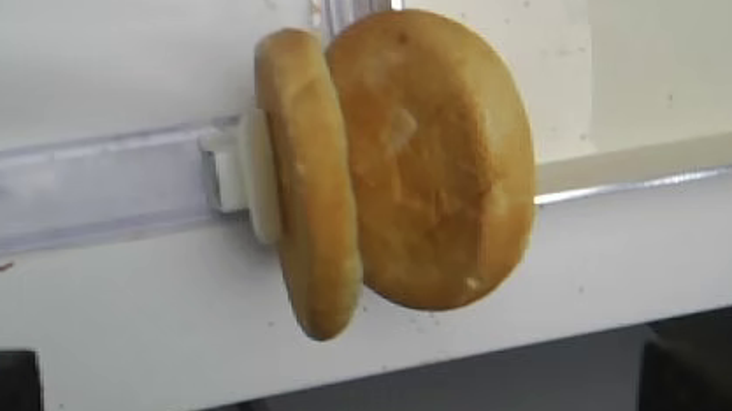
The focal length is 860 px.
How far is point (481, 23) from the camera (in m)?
0.31
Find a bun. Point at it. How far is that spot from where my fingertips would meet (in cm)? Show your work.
Where the fingertips would meet: pixel (344, 407), depth ≈ 12.1 cm
Bun: pixel (434, 113), depth ≈ 23.9 cm
Forward = object depth - fingertip depth = 23.9 - 12.1 = 11.8 cm
Right of the fingertips ≈ 2.6 cm
Down from the fingertips ≈ -5.5 cm
Distance = √(forward² + right² + down²) = √(11.8² + 2.6² + (-5.5)²) = 13.3 cm
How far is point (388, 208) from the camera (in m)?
0.26
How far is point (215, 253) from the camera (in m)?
0.30
